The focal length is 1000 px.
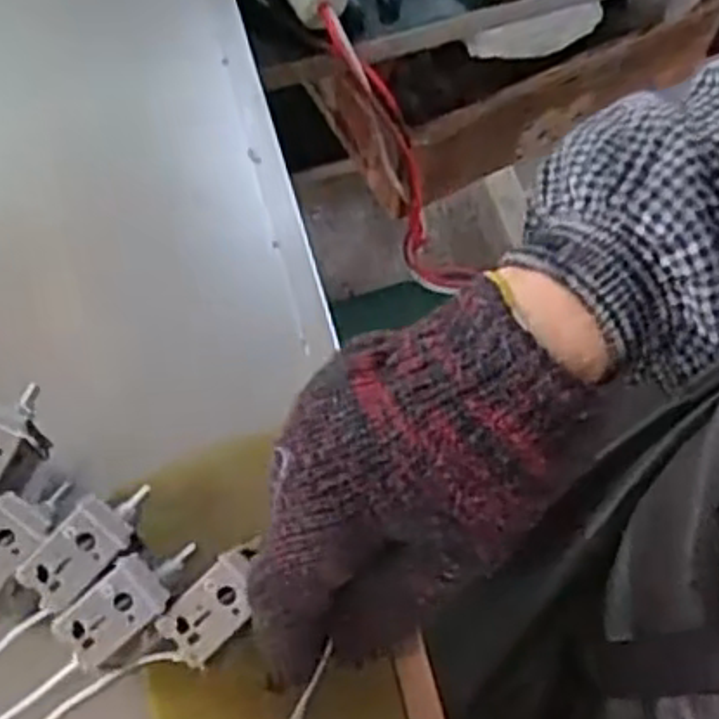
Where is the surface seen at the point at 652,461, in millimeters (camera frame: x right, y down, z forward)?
(151, 53, 507)

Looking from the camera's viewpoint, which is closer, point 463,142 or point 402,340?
point 402,340

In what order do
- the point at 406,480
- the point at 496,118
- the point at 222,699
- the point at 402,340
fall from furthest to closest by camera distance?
the point at 496,118
the point at 222,699
the point at 402,340
the point at 406,480

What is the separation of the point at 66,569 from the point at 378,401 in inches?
5.16

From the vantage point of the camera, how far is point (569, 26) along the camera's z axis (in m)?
0.682

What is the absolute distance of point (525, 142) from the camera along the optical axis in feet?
2.397

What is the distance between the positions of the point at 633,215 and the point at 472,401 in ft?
0.256

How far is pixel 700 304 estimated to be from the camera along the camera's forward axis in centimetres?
30.8

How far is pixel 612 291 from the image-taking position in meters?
0.308

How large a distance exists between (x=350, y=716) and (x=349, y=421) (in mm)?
142

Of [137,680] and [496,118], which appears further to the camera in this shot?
[496,118]

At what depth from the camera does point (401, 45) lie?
0.599 meters

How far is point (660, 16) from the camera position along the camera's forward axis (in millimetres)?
688

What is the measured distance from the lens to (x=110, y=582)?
34.7 cm

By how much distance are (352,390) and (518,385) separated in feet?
0.175

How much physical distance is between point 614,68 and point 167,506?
462mm

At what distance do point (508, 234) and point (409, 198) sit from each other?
587 millimetres

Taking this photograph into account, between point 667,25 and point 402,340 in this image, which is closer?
point 402,340

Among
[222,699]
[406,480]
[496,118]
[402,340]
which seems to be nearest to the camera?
[406,480]

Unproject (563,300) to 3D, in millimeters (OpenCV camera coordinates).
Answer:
(64, -18, 310)

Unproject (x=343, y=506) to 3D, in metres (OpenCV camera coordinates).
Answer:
(-0.005, 0.044, 0.297)

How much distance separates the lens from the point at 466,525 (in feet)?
0.998

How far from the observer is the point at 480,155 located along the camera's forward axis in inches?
27.77
